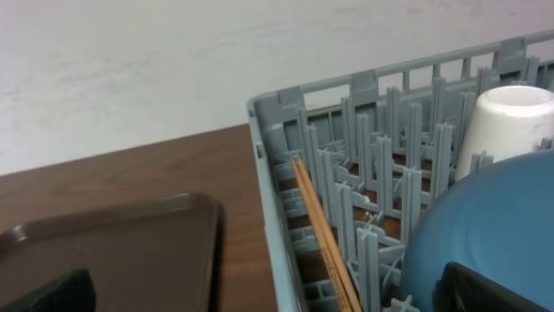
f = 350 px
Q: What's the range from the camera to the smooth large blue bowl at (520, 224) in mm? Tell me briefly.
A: Roughly 172 millimetres.
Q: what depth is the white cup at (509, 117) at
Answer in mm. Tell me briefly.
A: The depth is 279 millimetres.
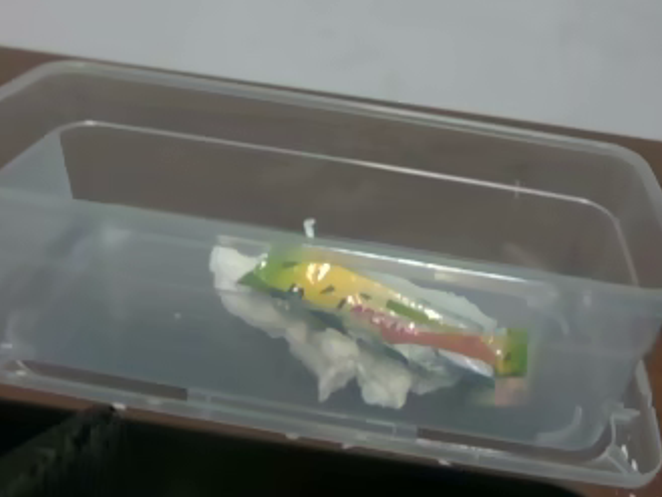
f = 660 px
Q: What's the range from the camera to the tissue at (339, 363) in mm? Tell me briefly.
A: Roughly 291 millimetres.
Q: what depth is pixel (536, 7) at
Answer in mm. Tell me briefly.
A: The depth is 539 millimetres.
